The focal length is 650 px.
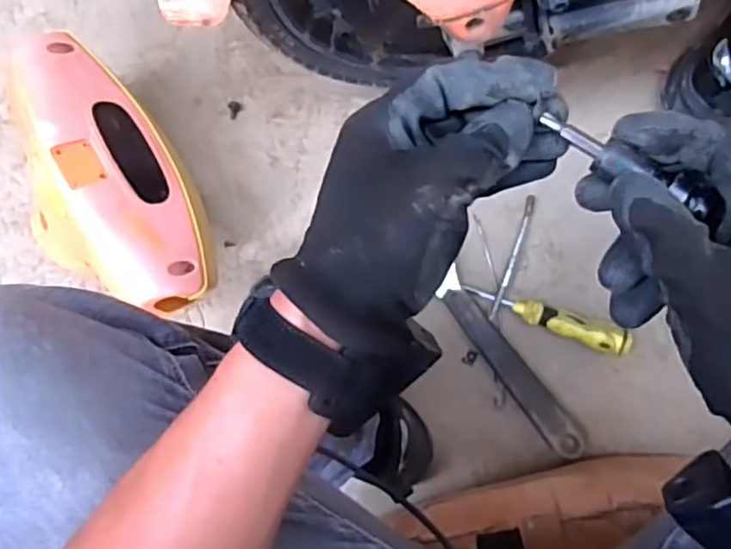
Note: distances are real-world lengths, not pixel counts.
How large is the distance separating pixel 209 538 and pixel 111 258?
400 mm

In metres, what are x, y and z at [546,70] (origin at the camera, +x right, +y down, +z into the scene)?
(0.078, -0.088, 0.280)

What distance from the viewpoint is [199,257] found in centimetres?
64.4

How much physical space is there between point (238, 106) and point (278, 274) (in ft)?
1.764

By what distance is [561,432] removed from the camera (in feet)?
2.227

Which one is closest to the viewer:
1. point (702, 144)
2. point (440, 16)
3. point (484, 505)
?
point (702, 144)

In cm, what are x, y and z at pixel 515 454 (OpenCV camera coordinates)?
(16.4, 19.5, 70.9)

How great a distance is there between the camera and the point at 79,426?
302 mm

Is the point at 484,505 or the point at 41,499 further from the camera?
the point at 484,505

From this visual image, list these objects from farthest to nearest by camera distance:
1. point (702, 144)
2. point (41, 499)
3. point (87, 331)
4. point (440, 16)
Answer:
point (440, 16) → point (87, 331) → point (41, 499) → point (702, 144)

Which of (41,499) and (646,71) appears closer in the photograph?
(41,499)

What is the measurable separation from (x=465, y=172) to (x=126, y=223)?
1.397ft

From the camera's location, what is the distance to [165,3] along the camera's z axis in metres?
0.526

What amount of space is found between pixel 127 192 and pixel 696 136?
507 millimetres

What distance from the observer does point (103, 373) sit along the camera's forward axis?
0.322 m

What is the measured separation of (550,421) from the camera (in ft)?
2.236

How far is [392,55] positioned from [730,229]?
49.4cm

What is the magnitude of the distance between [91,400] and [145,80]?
1.862 ft

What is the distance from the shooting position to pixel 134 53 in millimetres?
784

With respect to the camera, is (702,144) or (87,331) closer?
(702,144)

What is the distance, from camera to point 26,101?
612mm

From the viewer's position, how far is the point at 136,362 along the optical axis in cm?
34.1

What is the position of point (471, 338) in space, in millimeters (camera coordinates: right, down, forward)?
(115, 69, 706)
